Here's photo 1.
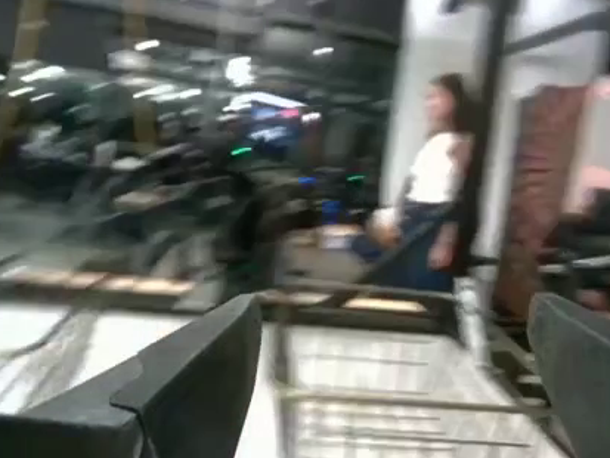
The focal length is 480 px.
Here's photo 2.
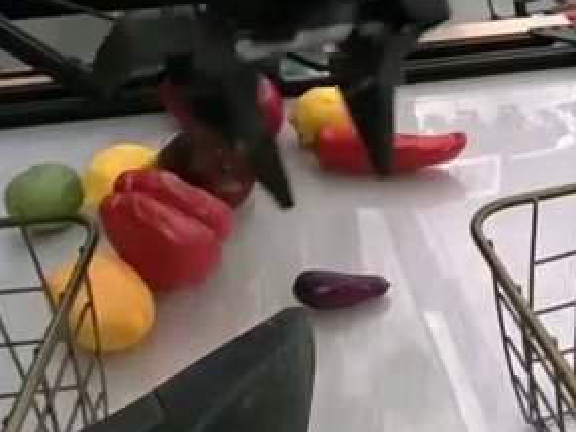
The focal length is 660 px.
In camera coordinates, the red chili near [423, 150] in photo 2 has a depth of 0.52 m.
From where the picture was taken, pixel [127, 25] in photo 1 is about 3.61 m away.
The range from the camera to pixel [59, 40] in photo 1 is 3.63 m.
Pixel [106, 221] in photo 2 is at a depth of 0.44 m.
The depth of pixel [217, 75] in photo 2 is 0.31 m.
